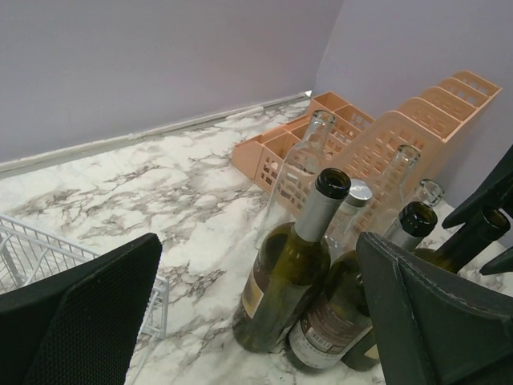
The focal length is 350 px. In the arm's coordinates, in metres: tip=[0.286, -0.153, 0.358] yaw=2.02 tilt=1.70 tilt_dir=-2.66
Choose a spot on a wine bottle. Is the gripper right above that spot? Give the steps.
Wine bottle: at (487, 226)
Spot straight below the gripper: below the image
Error right in the image ≈ 0.214 m
Error up in the image ≈ 0.103 m
Image right, in the arm's axes = (cos(yaw), sin(yaw)) = (cos(2.02), sin(2.02)) = (-0.434, 0.901)
Image up, in the arm's axes = (-sin(yaw), cos(yaw)) = (-0.901, -0.434)
Move = error right × image right + error up × image up = 0.214 × (-0.434, 0.901) + 0.103 × (-0.901, -0.434) = (-0.186, 0.148) m
New position = tip + move = (0.286, -0.153) + (-0.186, 0.148) = (0.100, -0.005) m
Distance to move = √((-0.186)² + 0.148²) = 0.238 m
Lined up (within 0.02 m)? 0.238 ≥ 0.02, so no
